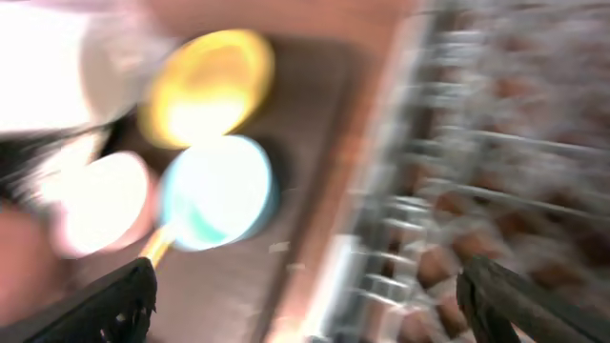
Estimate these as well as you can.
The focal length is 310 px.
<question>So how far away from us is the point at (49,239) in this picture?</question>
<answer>17.1 inches</answer>
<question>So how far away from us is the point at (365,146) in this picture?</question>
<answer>13.0 inches</answer>
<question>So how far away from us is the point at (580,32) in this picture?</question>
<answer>11.3 inches</answer>
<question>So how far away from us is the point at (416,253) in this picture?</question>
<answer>10.8 inches</answer>
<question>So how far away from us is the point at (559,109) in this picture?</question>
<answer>10.6 inches</answer>
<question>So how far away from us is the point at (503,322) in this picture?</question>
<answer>3.2 inches</answer>
